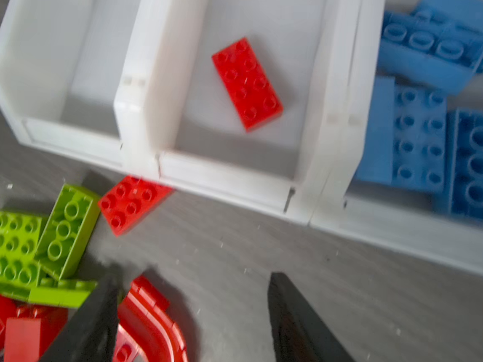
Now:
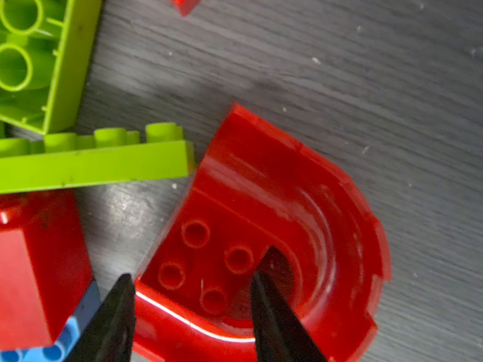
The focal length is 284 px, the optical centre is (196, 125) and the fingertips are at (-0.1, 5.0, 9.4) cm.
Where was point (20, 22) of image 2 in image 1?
[62, 233]
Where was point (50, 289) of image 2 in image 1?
[43, 353]
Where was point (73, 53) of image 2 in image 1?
[77, 248]
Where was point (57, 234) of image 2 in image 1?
[53, 326]
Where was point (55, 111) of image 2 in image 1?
[65, 269]
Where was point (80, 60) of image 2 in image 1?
[80, 250]
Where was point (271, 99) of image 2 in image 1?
[157, 276]
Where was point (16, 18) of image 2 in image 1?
[61, 232]
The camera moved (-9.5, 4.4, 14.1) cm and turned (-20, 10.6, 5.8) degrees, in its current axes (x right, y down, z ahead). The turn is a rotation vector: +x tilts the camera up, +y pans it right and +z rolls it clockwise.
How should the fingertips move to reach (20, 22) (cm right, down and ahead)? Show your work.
In image 1: (62, 233)
Lens distortion: small, but non-square pixels can throw off triangulation
Estimated depth ≈ 8.7 cm
Right of the camera ≈ -5.4 cm
Down from the camera ≈ -2.9 cm
Offset = (right, down, depth) - fingertips = (-5.4, -2.9, 8.7) - (-0.1, 5.0, 9.4) = (-5.3, -7.9, -0.7) cm
If I closed now, would that point be between the fingertips? no
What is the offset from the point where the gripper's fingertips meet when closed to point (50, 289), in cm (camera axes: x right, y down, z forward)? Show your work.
In image 1: (43, 353)
Lens distortion: small, but non-square pixels can throw off triangulation
Estimated depth ≈ 9.3 cm
Right of the camera ≈ -4.8 cm
Down from the camera ≈ 5.0 cm
Offset = (right, down, depth) - fingertips = (-4.8, 5.0, 9.3) - (-0.1, 5.0, 9.4) = (-4.7, 0.0, -0.1) cm
If I closed now, would that point be between the fingertips? maybe
